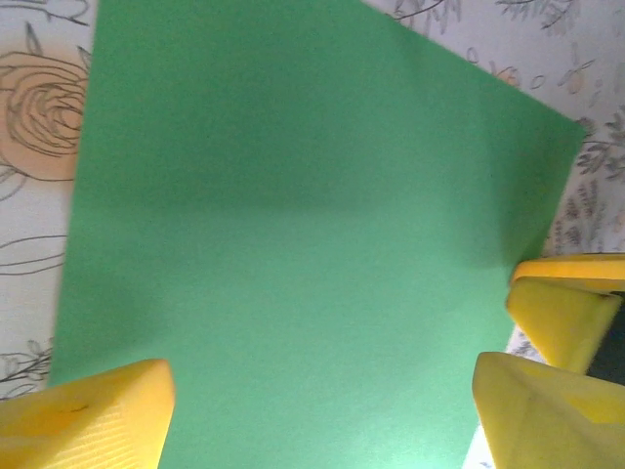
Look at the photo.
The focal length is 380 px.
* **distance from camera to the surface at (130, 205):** 9.4 centimetres.
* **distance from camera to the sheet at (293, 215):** 11.6 centimetres.
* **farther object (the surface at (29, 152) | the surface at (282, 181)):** The surface at (282, 181).
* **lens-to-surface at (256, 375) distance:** 12.5 centimetres.
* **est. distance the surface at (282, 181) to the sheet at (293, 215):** 1.1 centimetres.
